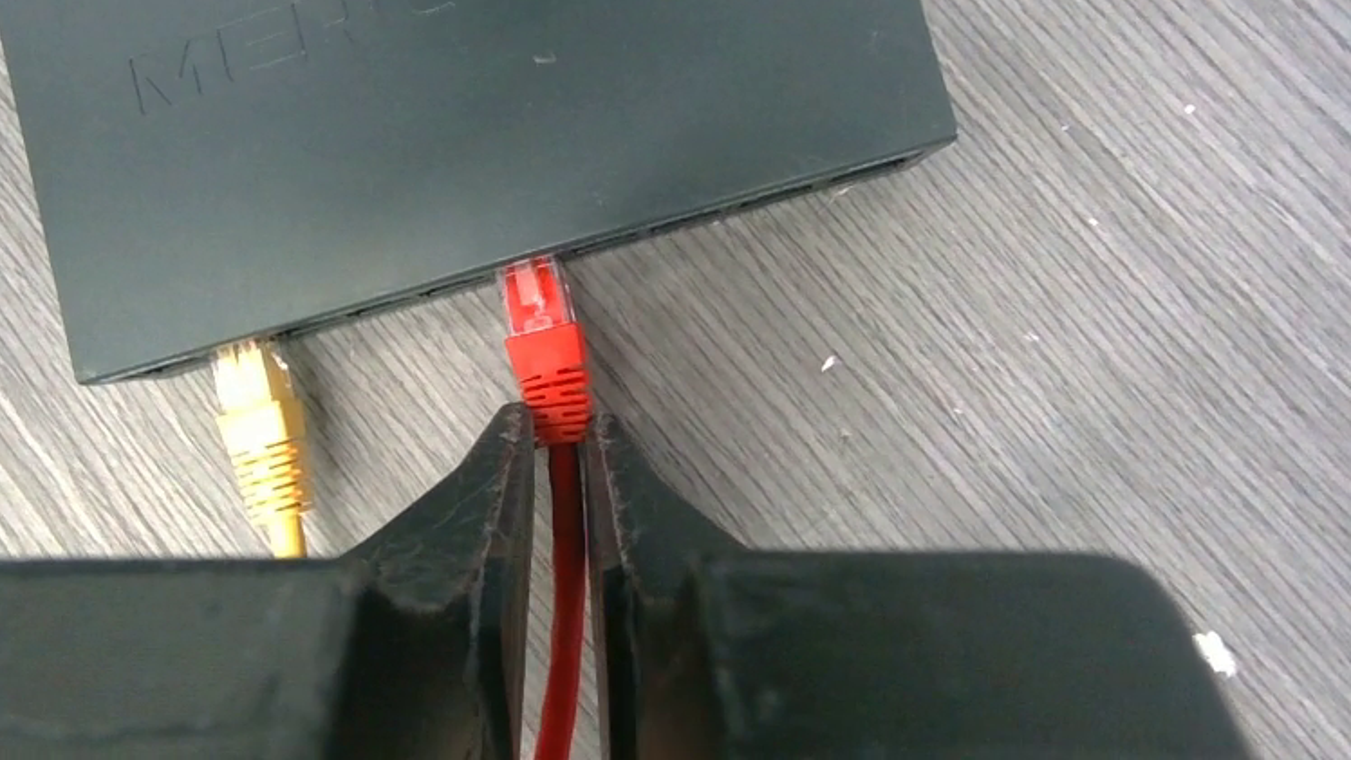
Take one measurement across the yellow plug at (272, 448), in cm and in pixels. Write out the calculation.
Physical size ≈ 1.3 cm
Edges: (231, 453), (303, 446)
Apparent size = √((303 − 231)² + (453 − 446)²) = 72 px
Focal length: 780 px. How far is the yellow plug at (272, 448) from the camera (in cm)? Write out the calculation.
Depth = focal length × physical size / apparent size = 780 × 1.3 / 72 = 14.1 cm
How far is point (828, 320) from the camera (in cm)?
14.7
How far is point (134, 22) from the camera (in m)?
0.141
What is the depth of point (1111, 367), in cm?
14.0
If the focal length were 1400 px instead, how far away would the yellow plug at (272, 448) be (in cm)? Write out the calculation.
Depth = focal length × physical size / apparent size = 1400 × 1.3 / 72 = 25.3 cm
